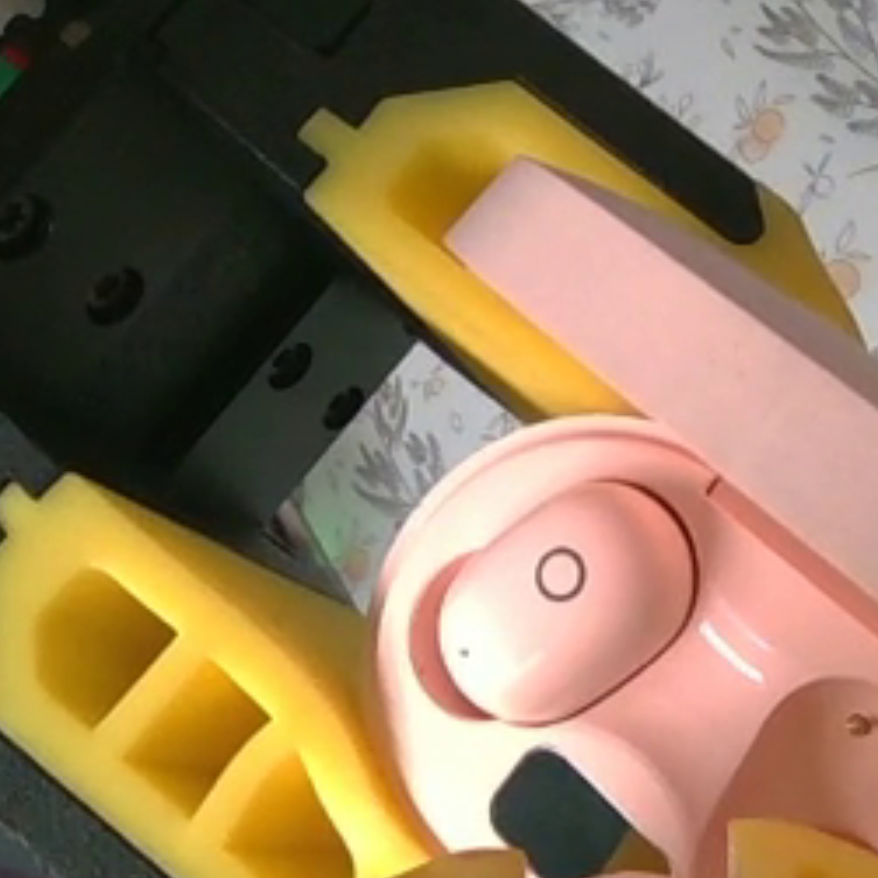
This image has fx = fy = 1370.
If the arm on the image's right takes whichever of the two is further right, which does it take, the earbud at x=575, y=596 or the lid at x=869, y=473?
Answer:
the lid
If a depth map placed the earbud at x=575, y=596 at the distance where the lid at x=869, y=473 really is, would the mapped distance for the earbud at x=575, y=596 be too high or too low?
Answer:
too low
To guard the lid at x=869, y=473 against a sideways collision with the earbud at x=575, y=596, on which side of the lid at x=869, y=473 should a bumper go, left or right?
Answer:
left
